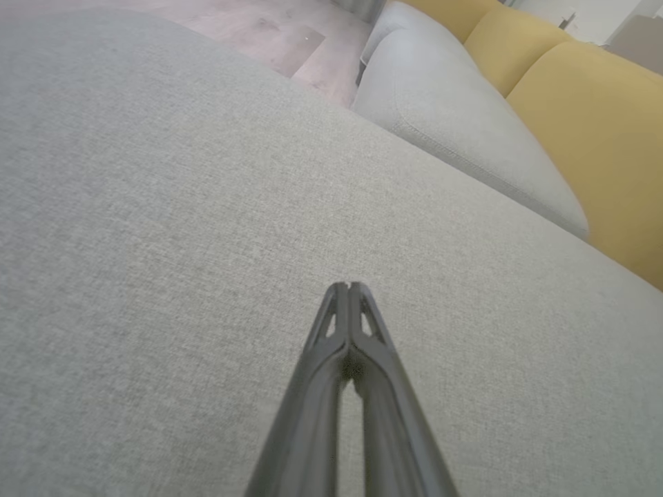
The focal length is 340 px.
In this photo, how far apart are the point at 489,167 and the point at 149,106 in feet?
2.014

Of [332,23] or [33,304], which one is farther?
[332,23]

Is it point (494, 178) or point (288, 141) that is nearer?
point (288, 141)

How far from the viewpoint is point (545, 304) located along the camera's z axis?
287mm

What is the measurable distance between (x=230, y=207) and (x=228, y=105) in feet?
0.422

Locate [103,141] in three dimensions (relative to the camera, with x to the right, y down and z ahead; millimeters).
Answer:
(-136, -64, 206)

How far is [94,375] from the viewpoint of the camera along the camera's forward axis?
0.132 metres

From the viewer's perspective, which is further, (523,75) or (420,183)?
(523,75)

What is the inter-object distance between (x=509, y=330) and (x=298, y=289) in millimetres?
165

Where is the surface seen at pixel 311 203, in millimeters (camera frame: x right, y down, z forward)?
(-14, -32, 244)

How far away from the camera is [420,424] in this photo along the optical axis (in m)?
0.059

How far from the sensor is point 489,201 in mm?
404

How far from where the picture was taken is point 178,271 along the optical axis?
0.561 ft

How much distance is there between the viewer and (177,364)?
145 mm

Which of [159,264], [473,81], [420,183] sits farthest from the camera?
[473,81]

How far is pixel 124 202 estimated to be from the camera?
18.4cm

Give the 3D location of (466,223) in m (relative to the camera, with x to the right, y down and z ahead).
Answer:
(0.131, -0.024, 0.323)

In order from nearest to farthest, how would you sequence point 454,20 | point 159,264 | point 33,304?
point 33,304 < point 159,264 < point 454,20

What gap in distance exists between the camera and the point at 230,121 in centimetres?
27.4

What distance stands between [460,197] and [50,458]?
0.367 m

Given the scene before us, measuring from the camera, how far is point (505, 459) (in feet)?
0.585

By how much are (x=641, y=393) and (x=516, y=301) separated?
142mm

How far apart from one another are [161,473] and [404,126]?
0.643 meters
